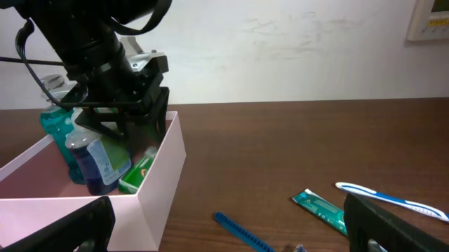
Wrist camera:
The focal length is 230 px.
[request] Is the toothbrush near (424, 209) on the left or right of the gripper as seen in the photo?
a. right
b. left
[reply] a
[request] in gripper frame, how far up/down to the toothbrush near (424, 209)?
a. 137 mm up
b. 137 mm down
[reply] b
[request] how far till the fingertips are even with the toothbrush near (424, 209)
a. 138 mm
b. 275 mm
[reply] a
